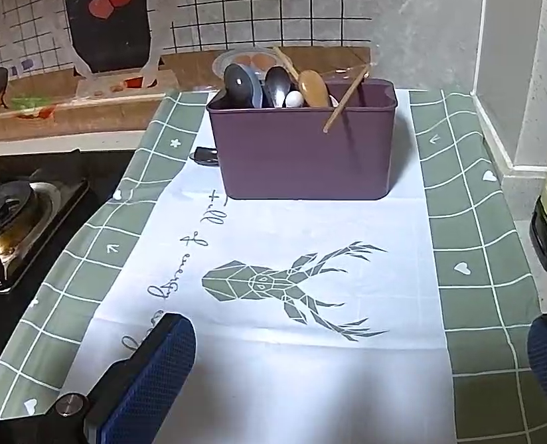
1. distance camera pixel (318, 429)
24.1 cm
2. How far off is pixel (318, 429) from pixel (330, 58)?
44.5 cm
3. i need the depth for pixel (443, 290)
31.4 cm
4. How far away from the viewer does pixel (330, 58) sit?
50.9 cm
5. Check which of pixel (64, 1) and pixel (305, 435) is farther from the camera.
Pixel (64, 1)
6. please estimate depth for pixel (182, 26)
52.2 cm
